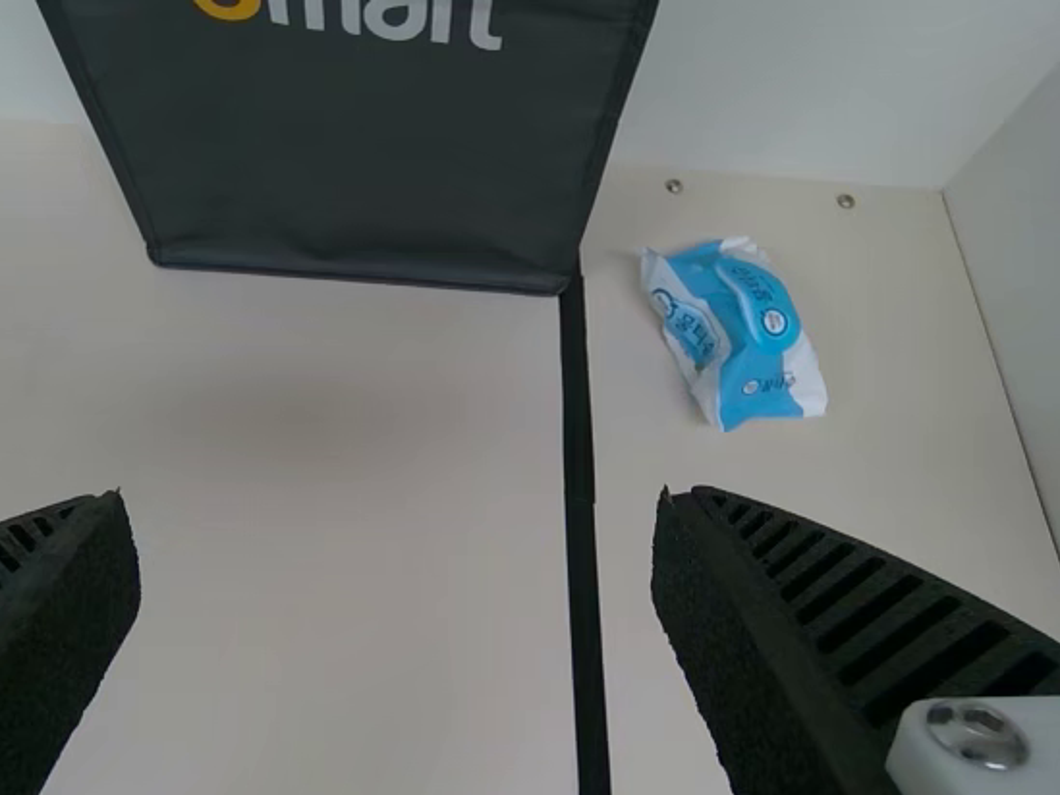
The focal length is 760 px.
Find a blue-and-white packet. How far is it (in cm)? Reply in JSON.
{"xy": [734, 332], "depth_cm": 46.5}
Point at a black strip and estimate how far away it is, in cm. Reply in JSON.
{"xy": [582, 560], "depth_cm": 45.5}
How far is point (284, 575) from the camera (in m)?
0.436
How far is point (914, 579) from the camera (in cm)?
8.4
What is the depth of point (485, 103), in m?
0.399
